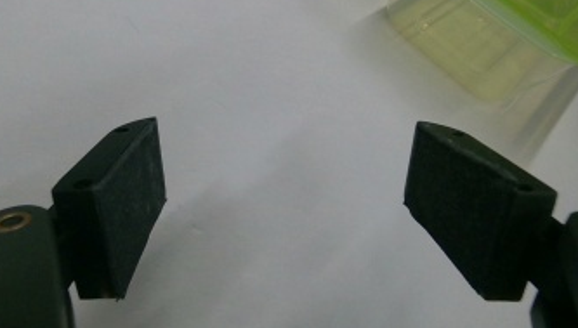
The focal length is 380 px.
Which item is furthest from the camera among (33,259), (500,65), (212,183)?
(500,65)

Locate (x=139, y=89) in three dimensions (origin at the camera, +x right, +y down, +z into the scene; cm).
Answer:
(-6.1, -3.0, 14.9)

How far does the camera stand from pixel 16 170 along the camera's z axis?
117mm

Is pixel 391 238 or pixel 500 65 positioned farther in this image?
pixel 500 65

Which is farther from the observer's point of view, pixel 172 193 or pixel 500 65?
pixel 500 65

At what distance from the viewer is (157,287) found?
0.12 m

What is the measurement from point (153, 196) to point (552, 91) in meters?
0.25

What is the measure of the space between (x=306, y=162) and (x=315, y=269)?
0.145 feet

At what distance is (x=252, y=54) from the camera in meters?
0.18

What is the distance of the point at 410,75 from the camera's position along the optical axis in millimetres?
207

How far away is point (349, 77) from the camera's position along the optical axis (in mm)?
191

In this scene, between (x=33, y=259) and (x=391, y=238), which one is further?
(x=391, y=238)

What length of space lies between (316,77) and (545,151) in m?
0.13

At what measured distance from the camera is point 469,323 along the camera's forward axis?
0.471ft

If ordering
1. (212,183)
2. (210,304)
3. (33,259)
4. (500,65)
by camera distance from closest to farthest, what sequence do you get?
(33,259) → (210,304) → (212,183) → (500,65)

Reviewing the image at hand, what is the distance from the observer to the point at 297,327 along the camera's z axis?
4.85 inches

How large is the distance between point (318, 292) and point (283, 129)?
0.222 ft

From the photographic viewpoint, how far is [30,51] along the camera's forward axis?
0.14 m

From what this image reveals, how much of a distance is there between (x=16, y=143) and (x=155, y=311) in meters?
0.07

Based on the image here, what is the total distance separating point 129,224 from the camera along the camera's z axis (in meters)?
0.08

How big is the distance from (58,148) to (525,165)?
0.21 meters

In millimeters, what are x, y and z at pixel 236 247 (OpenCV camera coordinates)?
(-18, 29, 130)

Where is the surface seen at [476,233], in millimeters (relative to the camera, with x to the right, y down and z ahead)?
(40, 15, 85)
